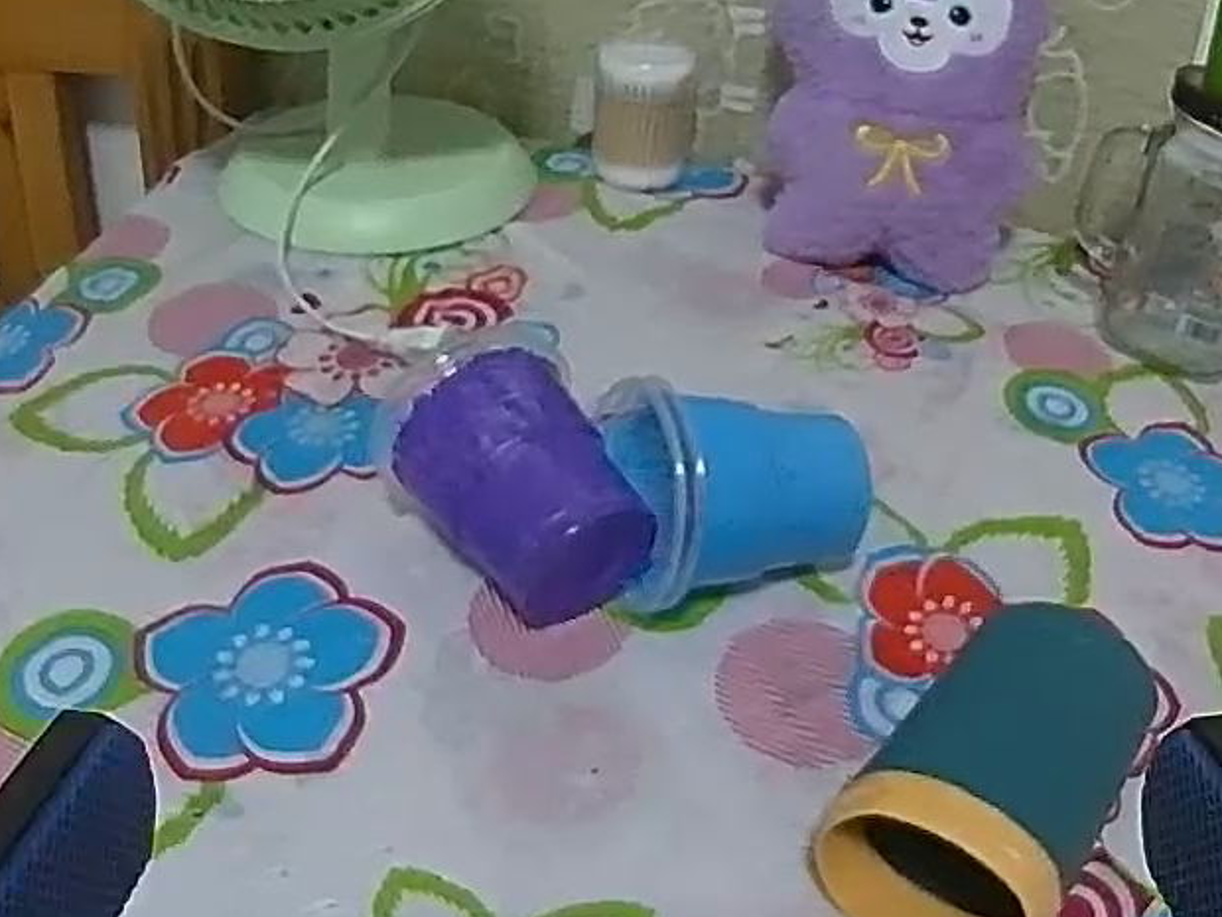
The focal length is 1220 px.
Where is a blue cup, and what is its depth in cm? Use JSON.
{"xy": [751, 490], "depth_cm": 38.1}
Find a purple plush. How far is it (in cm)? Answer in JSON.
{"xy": [901, 66], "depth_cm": 56.4}
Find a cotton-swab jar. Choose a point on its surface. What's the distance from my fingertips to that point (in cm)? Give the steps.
Where the fingertips would meet: pixel (655, 716), depth ~ 12.9 cm
Cotton-swab jar: pixel (643, 113), depth ~ 65.3 cm
Forward = object depth - fingertip depth = 65.3 - 12.9 = 52.4 cm
Right of the fingertips ~ -0.2 cm
Down from the fingertips ~ -18.3 cm
Total distance = sqrt(forward**2 + right**2 + down**2) = sqrt(52.4**2 + (-0.2)**2 + (-18.3)**2) = 55.5 cm
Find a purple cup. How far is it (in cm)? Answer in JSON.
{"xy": [515, 484], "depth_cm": 37.1}
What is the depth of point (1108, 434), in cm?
51.6
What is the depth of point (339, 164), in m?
0.620
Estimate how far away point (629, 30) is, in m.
0.681
